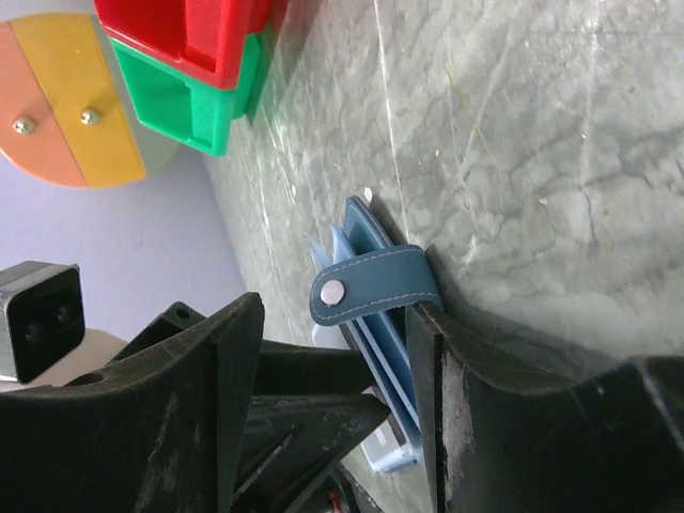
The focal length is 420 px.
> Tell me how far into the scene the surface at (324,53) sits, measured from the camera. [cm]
~17.5 cm
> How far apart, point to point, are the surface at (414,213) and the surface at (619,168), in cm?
~7.7 cm
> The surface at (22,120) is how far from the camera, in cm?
~50.8 cm
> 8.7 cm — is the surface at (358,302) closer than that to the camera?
no
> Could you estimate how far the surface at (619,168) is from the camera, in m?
~0.077 m
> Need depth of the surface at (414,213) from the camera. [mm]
~148 mm
